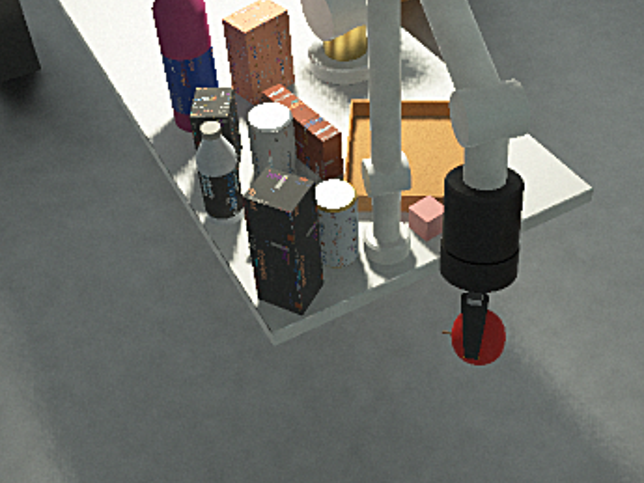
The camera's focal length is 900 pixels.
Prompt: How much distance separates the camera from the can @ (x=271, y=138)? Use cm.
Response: 141

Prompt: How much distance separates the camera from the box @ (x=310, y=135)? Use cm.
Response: 143

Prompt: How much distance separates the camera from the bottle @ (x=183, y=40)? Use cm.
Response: 143

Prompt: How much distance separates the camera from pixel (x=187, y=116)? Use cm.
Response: 155

